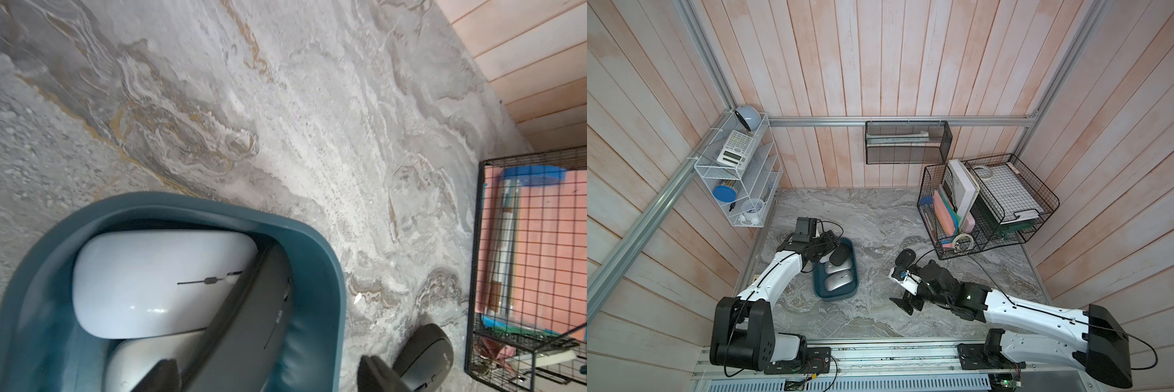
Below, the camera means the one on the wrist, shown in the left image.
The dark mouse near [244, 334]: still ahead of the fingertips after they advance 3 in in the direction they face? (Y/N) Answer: N
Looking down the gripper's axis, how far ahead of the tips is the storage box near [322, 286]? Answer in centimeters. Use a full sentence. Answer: The axial distance from the jaws to the storage box near [322, 286] is 7.5 cm.
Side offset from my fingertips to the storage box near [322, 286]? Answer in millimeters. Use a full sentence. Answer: The horizontal offset in the image from the tool tip to the storage box near [322, 286] is 37 mm right.
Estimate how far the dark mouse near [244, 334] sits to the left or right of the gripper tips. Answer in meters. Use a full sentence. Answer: Measured sideways from the fingers, the position of the dark mouse near [244, 334] is 0.013 m left.
